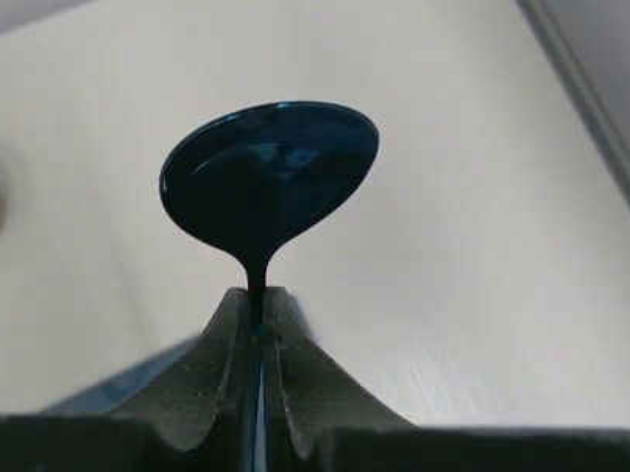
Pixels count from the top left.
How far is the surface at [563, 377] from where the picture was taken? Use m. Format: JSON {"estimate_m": 0.458}
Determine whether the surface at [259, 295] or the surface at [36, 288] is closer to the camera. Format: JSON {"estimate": "surface at [259, 295]"}
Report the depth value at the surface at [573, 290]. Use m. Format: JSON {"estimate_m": 0.473}
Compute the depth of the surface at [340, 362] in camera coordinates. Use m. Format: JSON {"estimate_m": 0.451}
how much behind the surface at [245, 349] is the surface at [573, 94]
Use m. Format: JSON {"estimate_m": 0.432}
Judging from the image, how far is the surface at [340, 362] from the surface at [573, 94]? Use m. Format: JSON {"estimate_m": 0.308}
